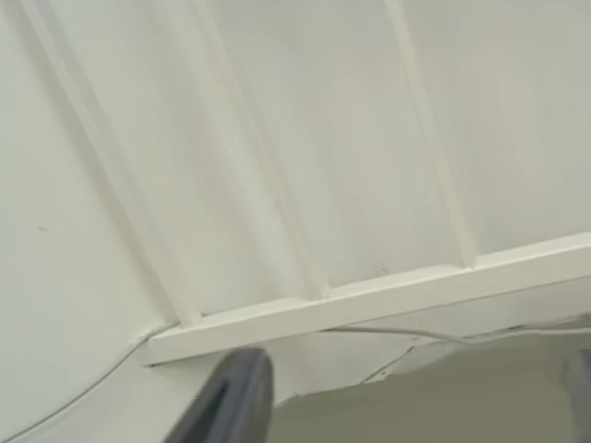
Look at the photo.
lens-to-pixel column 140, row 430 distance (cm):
103.6
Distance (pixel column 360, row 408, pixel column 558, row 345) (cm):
28.4
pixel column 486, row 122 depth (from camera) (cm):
102.1
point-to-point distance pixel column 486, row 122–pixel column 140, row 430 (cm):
63.9
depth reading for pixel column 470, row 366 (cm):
100.0
